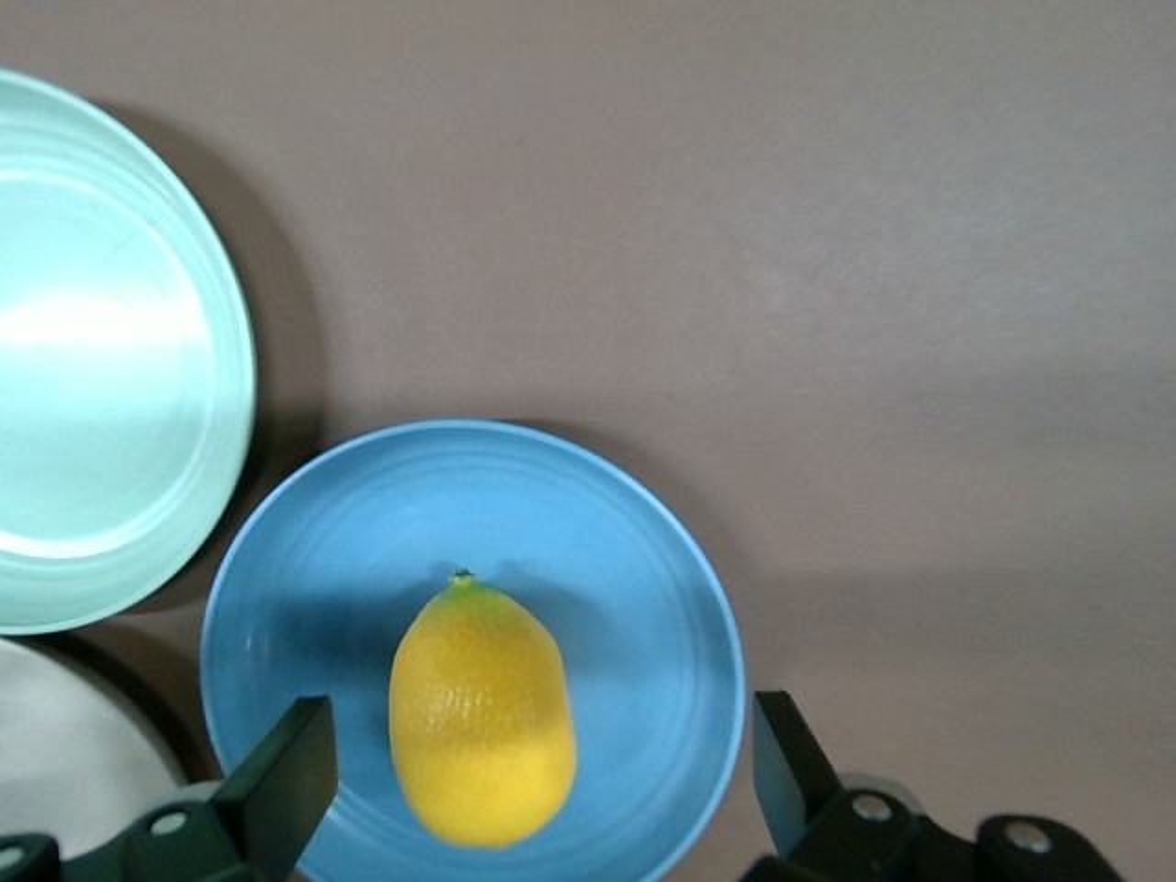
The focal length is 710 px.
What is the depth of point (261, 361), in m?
0.266
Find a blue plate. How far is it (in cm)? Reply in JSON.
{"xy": [607, 552], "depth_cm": 25.5}
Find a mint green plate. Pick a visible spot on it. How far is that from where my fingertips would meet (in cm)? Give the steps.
Where the fingertips would meet: at (545, 702), depth: about 16.4 cm
Mint green plate: at (113, 348), depth: about 26.0 cm
Ahead = object depth - fingertip depth = 26.0 - 16.4 = 9.6 cm
Right of the fingertips: about -16.6 cm
Down from the fingertips: about -9.5 cm
Distance = sqrt(ahead^2 + right^2 + down^2) = sqrt(9.6^2 + (-16.6)^2 + (-9.5)^2) = 21.4 cm
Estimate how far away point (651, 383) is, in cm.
25.8
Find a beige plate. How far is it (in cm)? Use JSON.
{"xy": [65, 772], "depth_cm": 28.0}
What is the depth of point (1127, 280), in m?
0.243
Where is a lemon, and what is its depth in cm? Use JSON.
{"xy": [480, 713], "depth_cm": 21.1}
